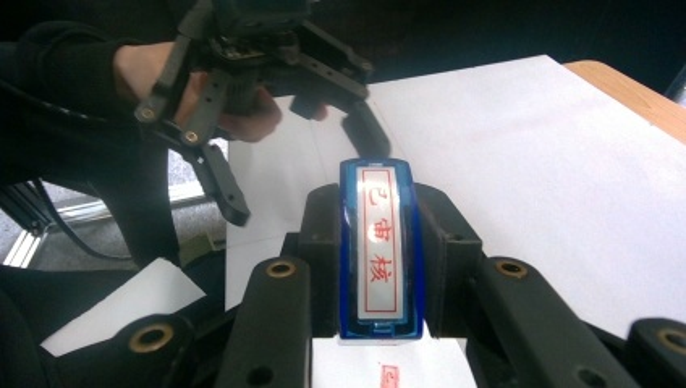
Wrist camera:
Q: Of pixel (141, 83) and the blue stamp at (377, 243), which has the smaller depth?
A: Should be the blue stamp at (377, 243).
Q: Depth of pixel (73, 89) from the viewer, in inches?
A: Approximately 9.5 in.
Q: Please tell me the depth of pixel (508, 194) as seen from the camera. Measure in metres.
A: Close to 0.348 m.
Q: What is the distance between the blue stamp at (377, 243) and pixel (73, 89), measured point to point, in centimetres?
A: Straight line: 26.2 cm.
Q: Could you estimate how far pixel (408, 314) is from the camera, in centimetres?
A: I'd say 8.4 cm.
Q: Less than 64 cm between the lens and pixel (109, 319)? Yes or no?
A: Yes.
